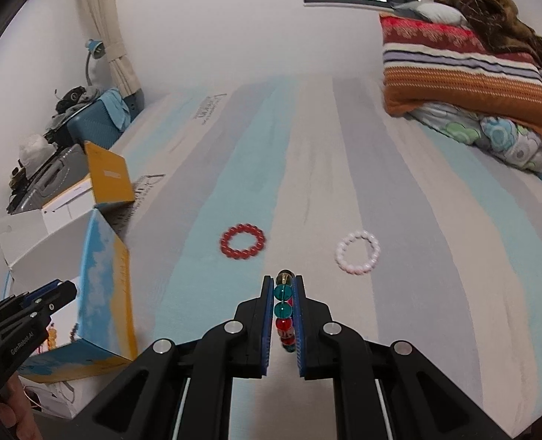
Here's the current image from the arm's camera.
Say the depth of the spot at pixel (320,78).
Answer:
About 902 millimeters.
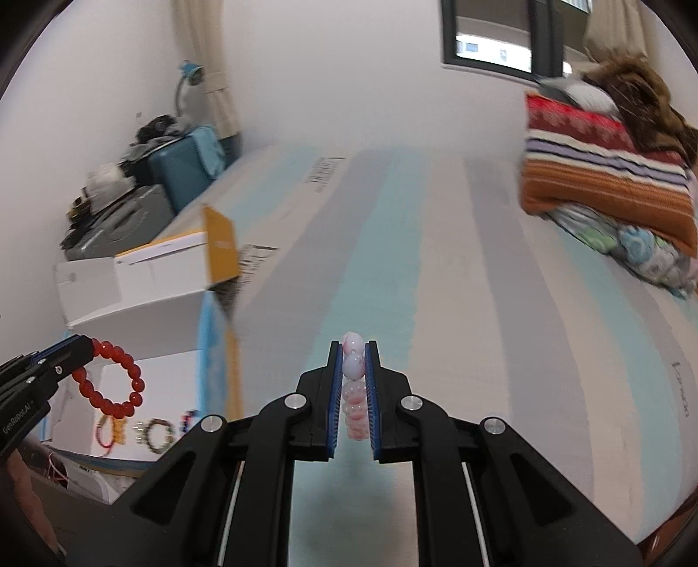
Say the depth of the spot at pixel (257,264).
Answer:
About 572 millimeters.
